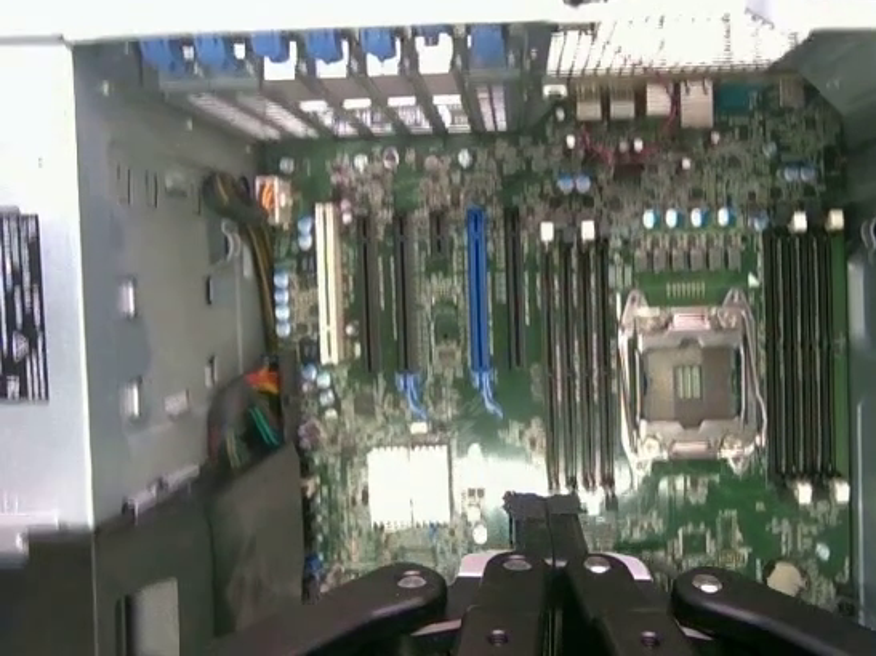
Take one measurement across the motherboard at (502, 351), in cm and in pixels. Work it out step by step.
Physical size ≈ 30.9 cm
Opposite edges: (295, 359), (844, 340)
Size in pixels = √((844 - 295)² + (359 - 340)²) = 549 px
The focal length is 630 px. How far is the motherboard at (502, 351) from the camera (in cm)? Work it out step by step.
Distance from the camera = focal length · physical size / size in pixels = 630 · 30.9 / 549 = 35.5 cm
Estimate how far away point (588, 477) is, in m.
0.355
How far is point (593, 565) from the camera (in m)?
0.101
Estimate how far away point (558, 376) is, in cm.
35.5
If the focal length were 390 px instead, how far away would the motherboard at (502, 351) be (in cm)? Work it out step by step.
Distance from the camera = focal length · physical size / size in pixels = 390 · 30.9 / 549 = 22.0 cm
